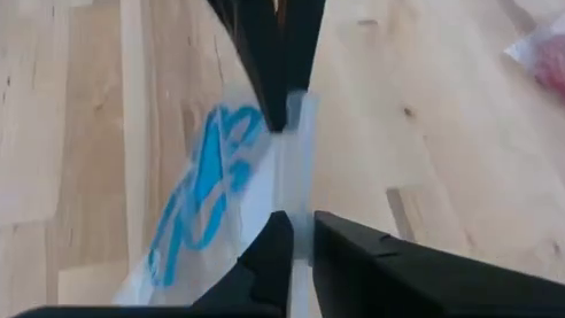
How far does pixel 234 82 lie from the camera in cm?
29.5

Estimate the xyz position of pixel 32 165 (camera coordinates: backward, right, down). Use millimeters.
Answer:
(-250, -176, 5)

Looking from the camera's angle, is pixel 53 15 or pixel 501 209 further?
pixel 53 15

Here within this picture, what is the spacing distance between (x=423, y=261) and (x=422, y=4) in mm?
344

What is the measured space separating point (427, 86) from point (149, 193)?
231 mm

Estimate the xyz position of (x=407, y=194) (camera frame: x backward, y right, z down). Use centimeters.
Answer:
(-26.6, 8.7, 2.5)

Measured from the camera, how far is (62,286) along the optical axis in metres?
0.22

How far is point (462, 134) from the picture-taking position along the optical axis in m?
0.29

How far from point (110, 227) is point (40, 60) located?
15.9 centimetres

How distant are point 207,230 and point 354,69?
175mm

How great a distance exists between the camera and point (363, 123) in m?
0.29

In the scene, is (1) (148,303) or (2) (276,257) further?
(1) (148,303)

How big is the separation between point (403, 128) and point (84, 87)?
249 millimetres

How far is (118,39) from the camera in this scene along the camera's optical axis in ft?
1.00

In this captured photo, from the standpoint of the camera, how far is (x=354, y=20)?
0.33 meters

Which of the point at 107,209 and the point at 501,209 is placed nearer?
the point at 107,209

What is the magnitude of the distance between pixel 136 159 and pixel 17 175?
0.08 meters

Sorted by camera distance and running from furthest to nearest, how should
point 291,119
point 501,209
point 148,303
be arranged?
point 501,209 → point 148,303 → point 291,119

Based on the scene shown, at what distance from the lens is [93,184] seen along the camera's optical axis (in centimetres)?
24.9

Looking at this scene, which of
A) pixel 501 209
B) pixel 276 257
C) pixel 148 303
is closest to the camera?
pixel 276 257

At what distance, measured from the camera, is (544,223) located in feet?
0.87

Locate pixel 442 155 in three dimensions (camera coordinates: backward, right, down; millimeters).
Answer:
(-281, 117, -2)

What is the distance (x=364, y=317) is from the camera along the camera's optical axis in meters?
0.06
